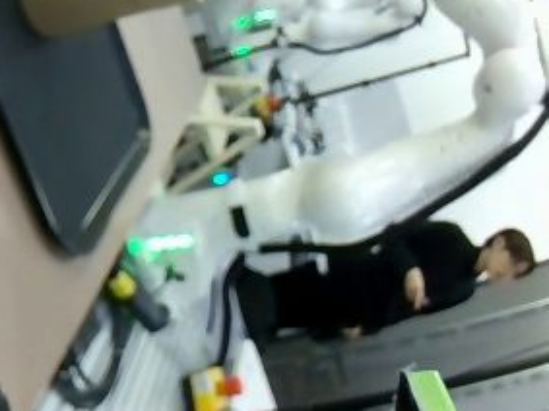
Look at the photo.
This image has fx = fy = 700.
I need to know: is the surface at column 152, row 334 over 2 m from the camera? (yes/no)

No.

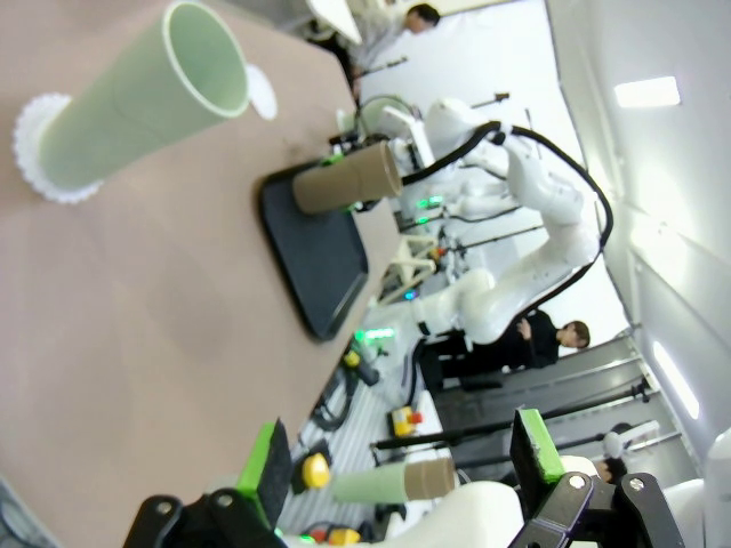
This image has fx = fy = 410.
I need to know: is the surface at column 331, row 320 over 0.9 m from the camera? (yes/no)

No.

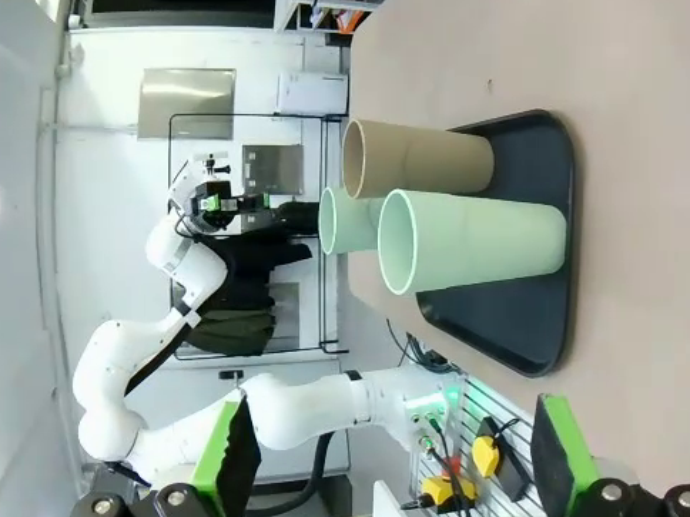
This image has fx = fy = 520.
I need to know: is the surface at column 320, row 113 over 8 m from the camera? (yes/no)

No.

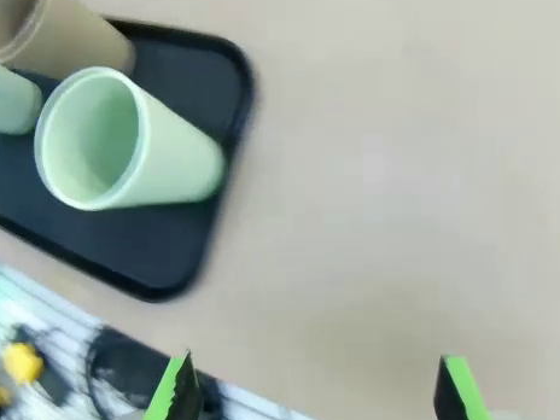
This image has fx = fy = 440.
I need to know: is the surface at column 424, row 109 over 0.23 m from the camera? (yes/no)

Yes.

